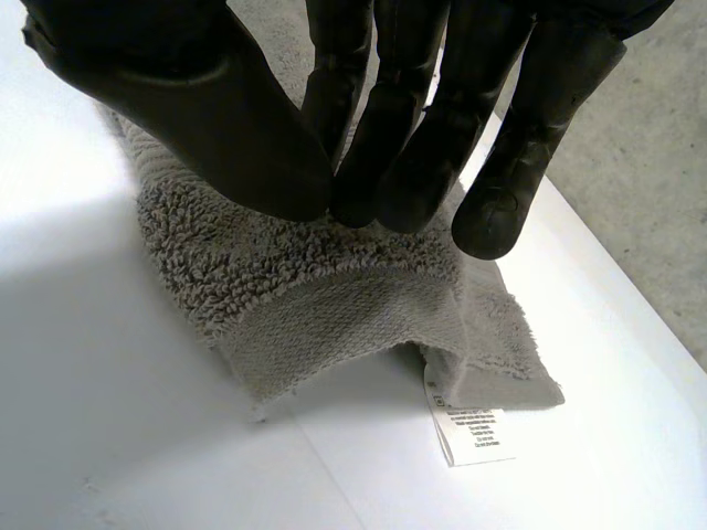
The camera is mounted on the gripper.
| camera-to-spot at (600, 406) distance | 11 inches |
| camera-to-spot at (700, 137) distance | 19 inches |
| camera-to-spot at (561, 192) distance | 23 inches |
